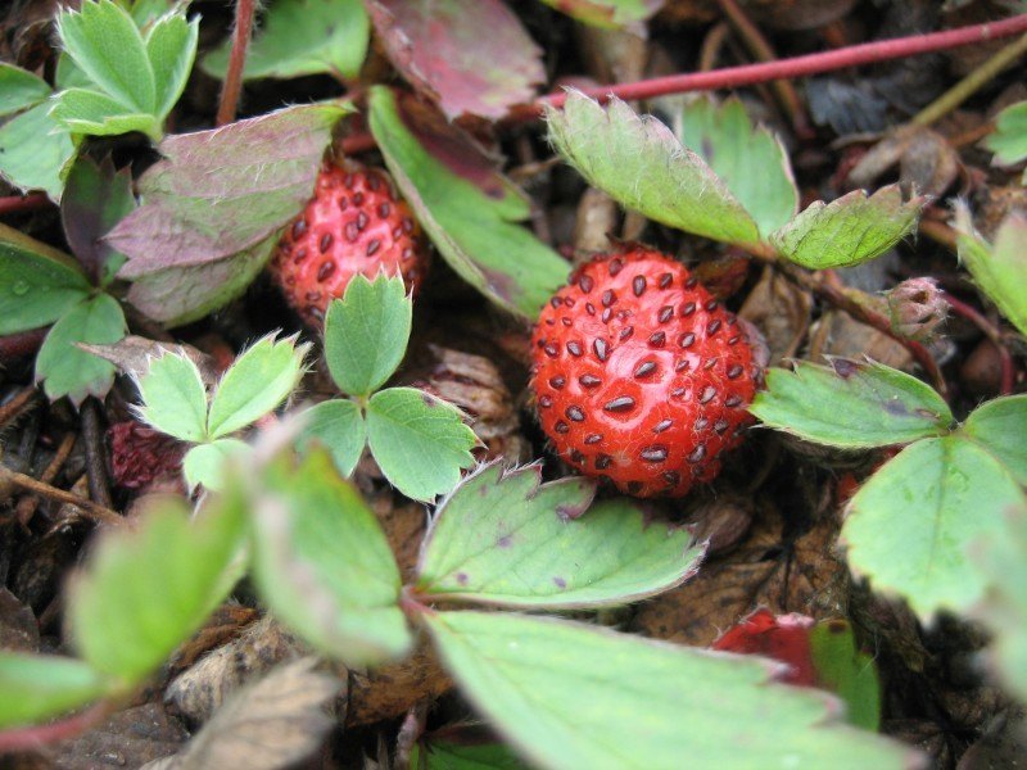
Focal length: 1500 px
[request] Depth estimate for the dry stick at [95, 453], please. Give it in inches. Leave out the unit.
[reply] 3.7
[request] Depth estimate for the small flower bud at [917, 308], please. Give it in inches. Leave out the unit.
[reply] 3.5
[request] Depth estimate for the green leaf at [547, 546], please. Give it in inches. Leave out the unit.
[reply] 3.4
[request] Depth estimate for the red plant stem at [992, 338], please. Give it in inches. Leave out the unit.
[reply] 4.0
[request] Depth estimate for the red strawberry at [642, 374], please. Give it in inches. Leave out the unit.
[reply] 3.5
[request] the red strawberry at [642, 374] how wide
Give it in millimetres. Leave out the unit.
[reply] 13
